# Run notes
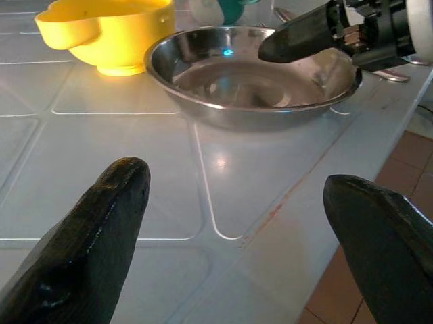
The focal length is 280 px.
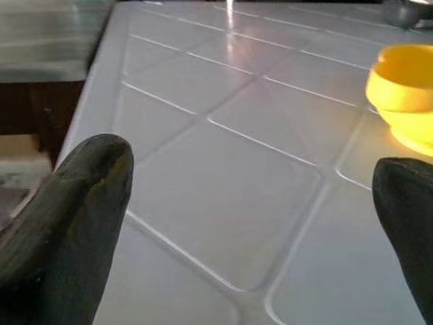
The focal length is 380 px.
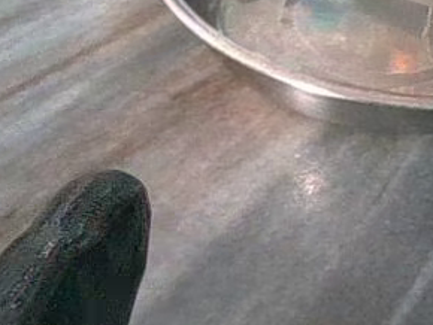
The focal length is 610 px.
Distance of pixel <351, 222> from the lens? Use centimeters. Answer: 14.8 centimeters
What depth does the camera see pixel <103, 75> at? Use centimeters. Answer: 18.6 centimeters
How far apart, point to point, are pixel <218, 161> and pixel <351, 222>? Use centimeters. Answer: 3.9 centimeters
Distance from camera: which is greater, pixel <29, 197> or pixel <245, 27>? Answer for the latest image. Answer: pixel <245, 27>
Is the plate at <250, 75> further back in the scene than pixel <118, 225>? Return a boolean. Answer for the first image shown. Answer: true
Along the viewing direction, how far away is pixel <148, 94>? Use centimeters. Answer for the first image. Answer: 23.0 centimeters
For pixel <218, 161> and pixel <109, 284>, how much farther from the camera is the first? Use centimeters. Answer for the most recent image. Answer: 7.8 centimeters
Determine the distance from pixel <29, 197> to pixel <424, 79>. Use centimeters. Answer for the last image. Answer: 12.0 centimeters
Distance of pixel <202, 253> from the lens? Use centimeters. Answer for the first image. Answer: 12.0 centimeters
